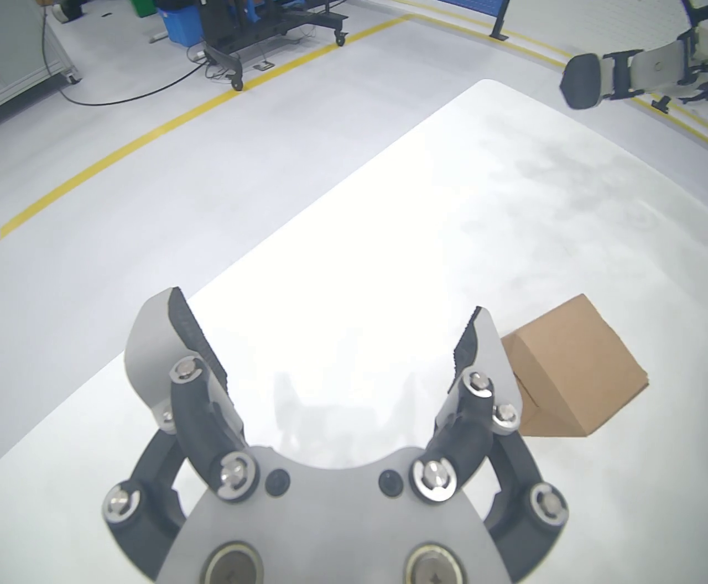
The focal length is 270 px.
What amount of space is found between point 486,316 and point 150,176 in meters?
1.645

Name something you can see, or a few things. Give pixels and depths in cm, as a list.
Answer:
- carton (575, 367): 18.3 cm

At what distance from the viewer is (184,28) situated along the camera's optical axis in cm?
185.9

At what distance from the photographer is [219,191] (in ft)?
4.010

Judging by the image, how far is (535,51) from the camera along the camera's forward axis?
79.31 inches

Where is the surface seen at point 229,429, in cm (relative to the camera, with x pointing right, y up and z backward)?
(-3.1, -3.8, -7.4)

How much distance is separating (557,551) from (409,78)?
7.536 feet

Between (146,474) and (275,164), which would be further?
(275,164)

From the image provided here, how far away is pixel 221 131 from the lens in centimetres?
143.4

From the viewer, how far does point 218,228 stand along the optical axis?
111.8 cm

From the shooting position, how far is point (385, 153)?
40.0 centimetres

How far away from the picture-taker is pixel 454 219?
1.137 ft

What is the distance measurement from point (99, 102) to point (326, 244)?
7.860 feet

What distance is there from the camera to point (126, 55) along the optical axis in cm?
194.4

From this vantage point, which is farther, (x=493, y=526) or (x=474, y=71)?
(x=474, y=71)

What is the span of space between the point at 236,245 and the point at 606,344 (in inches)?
43.76

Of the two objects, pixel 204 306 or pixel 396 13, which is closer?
pixel 204 306

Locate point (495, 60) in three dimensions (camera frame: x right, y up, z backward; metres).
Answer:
(1.217, 1.833, -1.910)
